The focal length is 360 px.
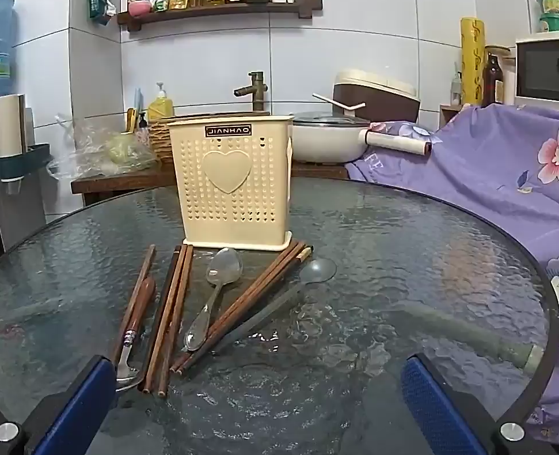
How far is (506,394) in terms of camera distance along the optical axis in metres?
0.190

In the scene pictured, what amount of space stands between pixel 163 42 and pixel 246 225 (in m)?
1.135

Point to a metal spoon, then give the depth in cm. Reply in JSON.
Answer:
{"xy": [214, 294], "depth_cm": 32.0}

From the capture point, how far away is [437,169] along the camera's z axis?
819mm

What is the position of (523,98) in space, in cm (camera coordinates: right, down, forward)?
(77.7, -42.0, 87.6)

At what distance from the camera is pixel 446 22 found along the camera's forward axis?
1.177 meters

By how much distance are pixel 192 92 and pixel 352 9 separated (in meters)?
0.707

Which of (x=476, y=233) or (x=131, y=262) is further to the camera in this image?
(x=476, y=233)

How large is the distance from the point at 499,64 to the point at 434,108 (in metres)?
0.382

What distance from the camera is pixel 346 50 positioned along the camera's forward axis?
123.2 centimetres

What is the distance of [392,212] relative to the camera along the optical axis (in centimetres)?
58.0

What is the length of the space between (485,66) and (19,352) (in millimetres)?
1476

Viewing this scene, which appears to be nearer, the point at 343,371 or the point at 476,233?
the point at 343,371

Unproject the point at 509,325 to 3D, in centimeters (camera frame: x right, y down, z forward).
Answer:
(21.2, 8.4, 26.5)

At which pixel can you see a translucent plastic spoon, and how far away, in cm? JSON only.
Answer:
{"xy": [304, 281], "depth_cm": 35.6}

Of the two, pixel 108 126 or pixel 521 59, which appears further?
pixel 108 126

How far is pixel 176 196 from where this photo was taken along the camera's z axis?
2.294 ft

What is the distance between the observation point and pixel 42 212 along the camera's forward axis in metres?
0.985

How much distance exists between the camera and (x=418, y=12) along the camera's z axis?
1170 millimetres
